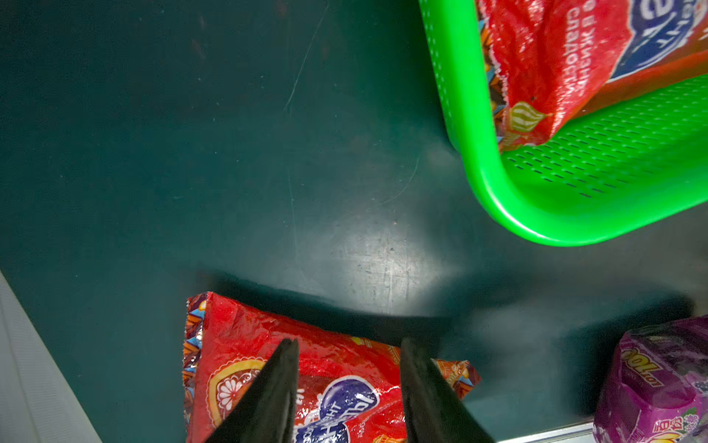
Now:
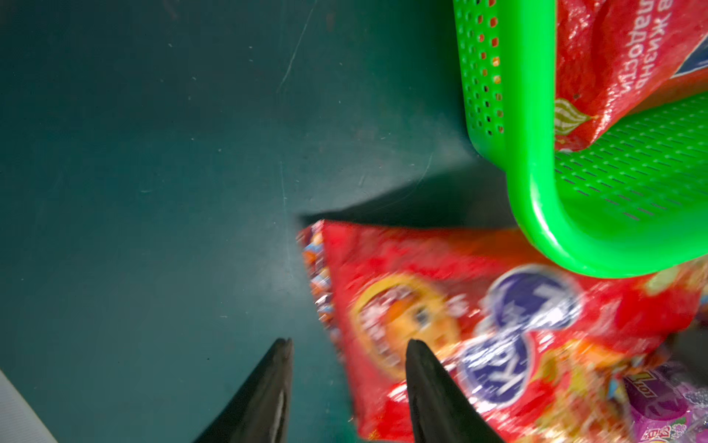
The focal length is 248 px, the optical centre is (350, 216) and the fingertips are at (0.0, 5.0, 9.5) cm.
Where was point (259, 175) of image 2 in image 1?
[270, 181]
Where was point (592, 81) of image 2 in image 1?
[543, 85]
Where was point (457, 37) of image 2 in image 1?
[428, 46]
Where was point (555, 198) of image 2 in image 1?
[503, 177]
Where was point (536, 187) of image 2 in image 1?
[485, 168]
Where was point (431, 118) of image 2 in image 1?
[416, 125]
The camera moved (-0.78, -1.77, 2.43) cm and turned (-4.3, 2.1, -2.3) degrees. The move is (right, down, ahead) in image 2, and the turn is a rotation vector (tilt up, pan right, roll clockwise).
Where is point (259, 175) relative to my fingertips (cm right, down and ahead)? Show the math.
Same point in image 1: (270, 181)
Lens distortion: small
Corrected for the turn = (270, 181) rotated by (4.3, -2.1, 2.3) degrees = (261, 158)
Parallax in y = 158 - 175 = -17 px
Pixels from centre = 158 - 216 = -58 px
Depth = (focal length · move down - pixels from centre · move ahead) / parallax = (248 · (-1.77) - (-58) · 2.43) / (-17) = (-438.96 - (-140.94)) / (-17) = -298.02 / (-17) = 17.5 cm
Right of the camera ≈ -6.4 cm
Down from the camera ≈ -2.7 cm
From the fingertips = (right, down, depth) - fingertips = (-6.4, -2.7, 17.5) - (0.0, 5.0, 9.5) = (-6.4, -7.7, 8.0) cm
Would closing now pinch that exact spot? no
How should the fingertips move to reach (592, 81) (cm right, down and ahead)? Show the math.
Same point in image 1: (543, 85)
Lens distortion: small
Corrected for the turn = (543, 85) rotated by (4.3, -2.1, 2.3) degrees = (542, 72)
Parallax in x = 542 - 592 = -50 px
Pixels from centre = 542 - 350 = 192 px
Depth = (focal length · move right - pixels from centre · move ahead) / parallax = (248 · (-0.78) - 192 · 2.43) / (-50) = (-193.44 - 466.56) / (-50) = -660 / (-50) = 13.2 cm
Right of the camera ≈ 13.0 cm
Down from the camera ≈ -6.7 cm
From the fingertips = (right, down, depth) - fingertips = (13.0, -6.7, 13.2) - (0.0, 5.0, 9.5) = (13.0, -11.7, 3.7) cm
Would closing now pinch that exact spot? no
